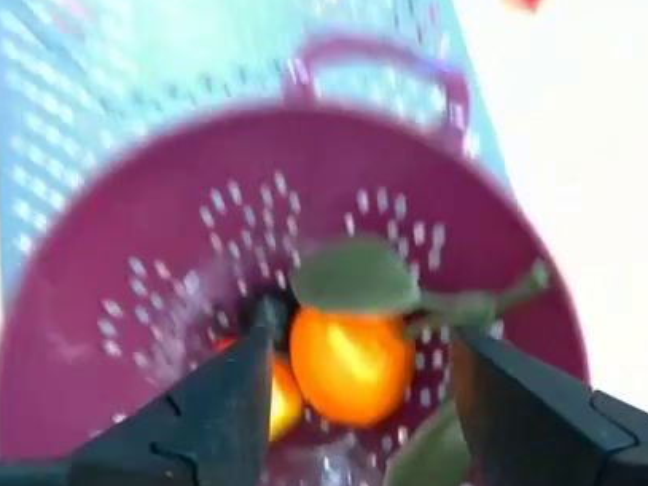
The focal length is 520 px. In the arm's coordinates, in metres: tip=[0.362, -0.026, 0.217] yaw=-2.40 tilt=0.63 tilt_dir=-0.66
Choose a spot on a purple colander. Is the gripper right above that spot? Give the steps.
Purple colander: pixel (126, 317)
Going straight down, the gripper lands at: (379, 371)
Gap right in the picture ≈ -0.081 m
Gap up in the picture ≈ 0.016 m
Picture right, in the arm's axes = (cos(yaw), sin(yaw)) = (cos(-2.40), sin(-2.40)) = (-0.737, -0.675)
Picture up, in the arm's axes = (-sin(yaw), cos(yaw)) = (0.675, -0.737)
Move = gap right * picture right + gap up * picture up = -0.081 * (-0.737, -0.675) + 0.016 * (0.675, -0.737) = (0.070, 0.043) m
New position = tip + move = (0.362, -0.026) + (0.070, 0.043) = (0.432, 0.017) m
Distance to move = sqrt(0.070^2 + 0.043^2) = 0.082 m
Lined up (within 0.02 m)? 0.082 >= 0.02, so no
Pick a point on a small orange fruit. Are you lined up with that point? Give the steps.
Small orange fruit: pixel (352, 351)
Going straight down, the gripper lands at: (379, 371)
Gap right in the picture ≈ -0.008 m
Gap up in the picture ≈ 0.006 m
Picture right, in the arm's axes = (cos(yaw), sin(yaw)) = (cos(-2.40), sin(-2.40)) = (-0.737, -0.675)
Picture up, in the arm's axes = (-sin(yaw), cos(yaw)) = (0.675, -0.737)
Move = gap right * picture right + gap up * picture up = -0.008 * (-0.737, -0.675) + 0.006 * (0.675, -0.737) = (0.010, 0.001) m
New position = tip + move = (0.362, -0.026) + (0.010, 0.001) = (0.372, -0.025) m
Distance to move = sqrt(0.010^2 + 0.001^2) = 0.010 m
Lined up (within 0.02 m)? 0.010 < 0.02, so yes
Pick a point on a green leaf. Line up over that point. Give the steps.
Green leaf: pixel (352, 278)
Going straight down, the gripper lands at: (379, 371)
Gap right in the picture ≈ -0.008 m
Gap up in the picture ≈ 0.028 m
Picture right, in the arm's axes = (cos(yaw), sin(yaw)) = (cos(-2.40), sin(-2.40)) = (-0.737, -0.675)
Picture up, in the arm's axes = (-sin(yaw), cos(yaw)) = (0.675, -0.737)
Move = gap right * picture right + gap up * picture up = -0.008 * (-0.737, -0.675) + 0.028 * (0.675, -0.737) = (0.025, -0.015) m
New position = tip + move = (0.362, -0.026) + (0.025, -0.015) = (0.387, -0.041) m
Distance to move = sqrt(0.025^2 + (-0.015)^2) = 0.029 m
Lined up before the move (within 0.02 m)? 0.029 >= 0.02, so no
